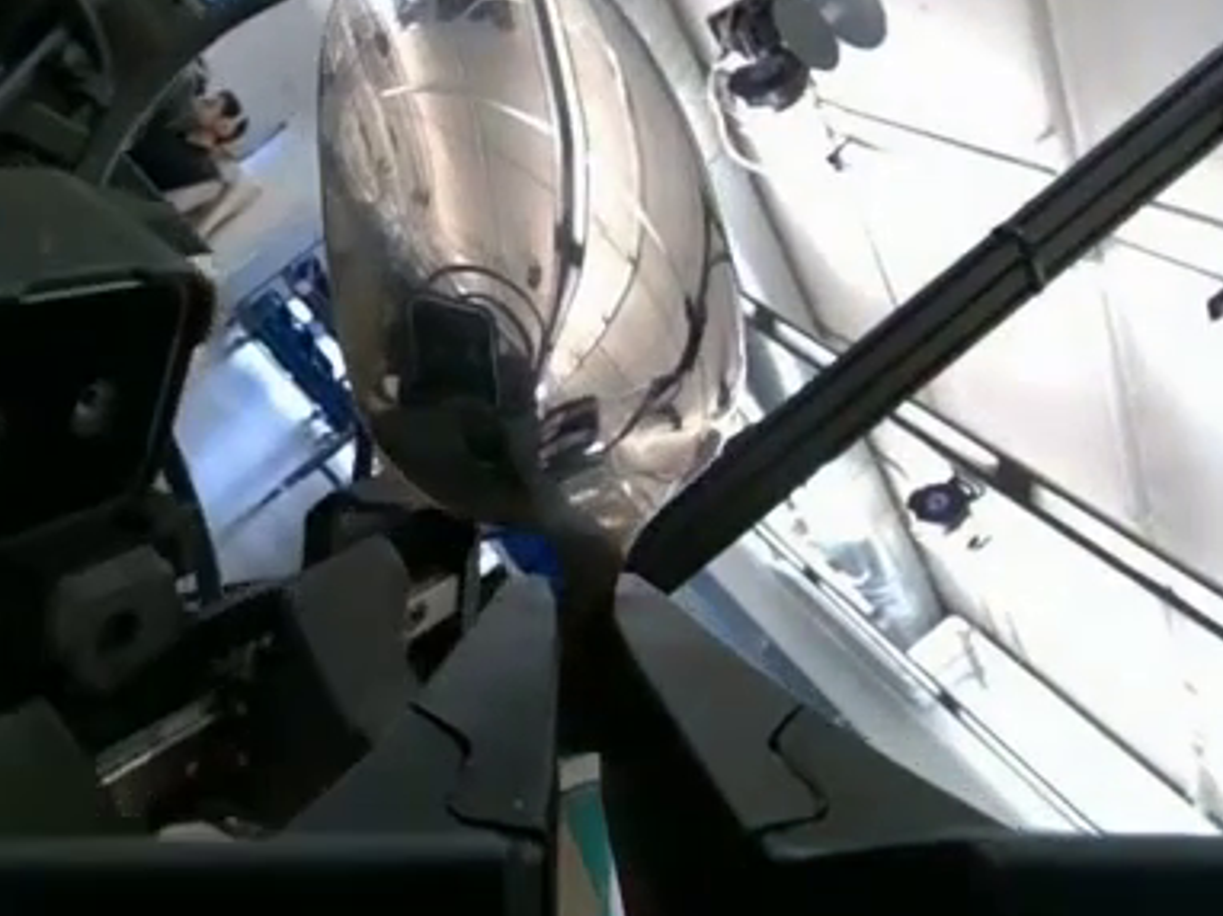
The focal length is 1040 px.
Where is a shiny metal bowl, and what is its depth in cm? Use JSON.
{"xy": [504, 225], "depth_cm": 10.5}
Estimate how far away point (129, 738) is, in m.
0.162
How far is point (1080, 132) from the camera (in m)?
3.033
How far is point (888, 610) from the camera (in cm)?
512.5
